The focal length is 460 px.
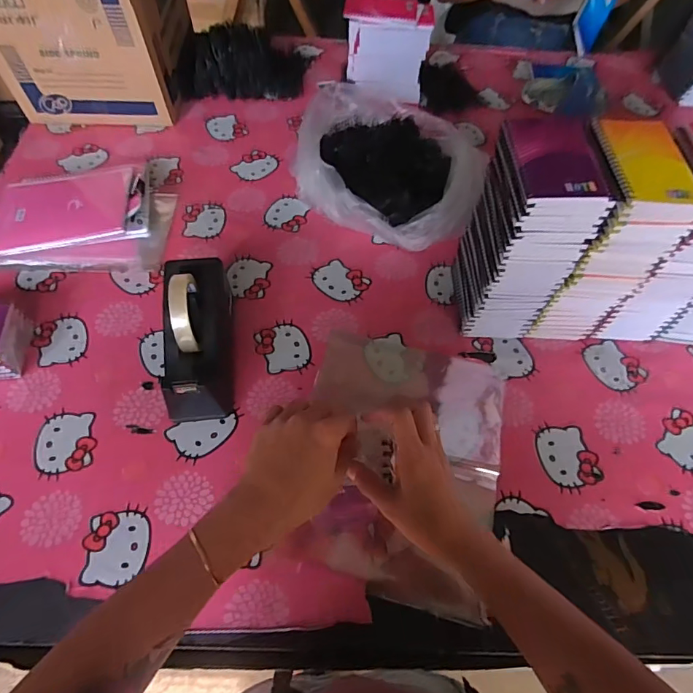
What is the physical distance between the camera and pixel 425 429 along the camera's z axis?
0.418 m

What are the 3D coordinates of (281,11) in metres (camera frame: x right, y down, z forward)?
(-0.304, -1.577, 2.156)

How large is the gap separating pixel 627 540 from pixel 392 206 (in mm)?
572

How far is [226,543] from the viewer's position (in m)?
0.340

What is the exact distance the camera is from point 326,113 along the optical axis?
2.645 ft

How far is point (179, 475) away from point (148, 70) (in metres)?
0.726

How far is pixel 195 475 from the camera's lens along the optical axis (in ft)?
1.863

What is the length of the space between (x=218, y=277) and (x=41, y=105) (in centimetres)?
62.8

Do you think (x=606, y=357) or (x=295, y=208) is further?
(x=295, y=208)

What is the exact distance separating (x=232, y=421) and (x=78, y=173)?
59.8 centimetres

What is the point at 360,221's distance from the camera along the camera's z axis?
0.736 meters

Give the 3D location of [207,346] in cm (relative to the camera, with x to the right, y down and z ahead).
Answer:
(-17.6, 0.0, 58.1)

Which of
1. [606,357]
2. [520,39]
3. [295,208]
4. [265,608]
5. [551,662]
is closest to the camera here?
[551,662]

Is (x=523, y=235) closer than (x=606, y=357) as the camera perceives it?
Yes

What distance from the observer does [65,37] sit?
0.789 metres

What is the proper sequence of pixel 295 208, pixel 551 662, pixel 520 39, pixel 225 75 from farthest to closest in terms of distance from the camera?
pixel 520 39, pixel 225 75, pixel 295 208, pixel 551 662

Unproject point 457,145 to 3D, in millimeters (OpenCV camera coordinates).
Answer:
(187, -339, 773)

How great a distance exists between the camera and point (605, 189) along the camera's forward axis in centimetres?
45.2

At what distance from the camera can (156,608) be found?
32.3cm

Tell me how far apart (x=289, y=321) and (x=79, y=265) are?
36.5cm

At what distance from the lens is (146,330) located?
0.678m

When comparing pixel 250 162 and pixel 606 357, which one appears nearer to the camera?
pixel 606 357

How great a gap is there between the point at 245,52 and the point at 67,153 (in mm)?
403
